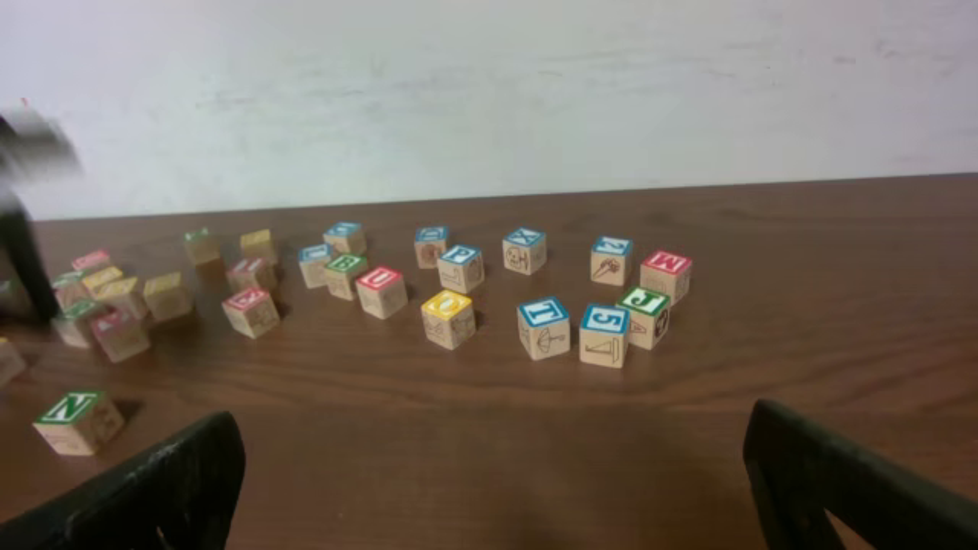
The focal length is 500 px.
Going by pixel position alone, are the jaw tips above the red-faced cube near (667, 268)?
No.

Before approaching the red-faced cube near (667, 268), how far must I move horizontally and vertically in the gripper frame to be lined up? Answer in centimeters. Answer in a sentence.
To line the gripper up with the red-faced cube near (667, 268) in its own frame, it should move 14.1 cm to the right and 8.6 cm down.

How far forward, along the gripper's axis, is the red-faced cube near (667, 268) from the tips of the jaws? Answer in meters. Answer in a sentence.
In the gripper's forward direction, the gap from the tips to the red-faced cube near (667, 268) measures 0.283 m.

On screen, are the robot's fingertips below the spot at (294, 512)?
No.

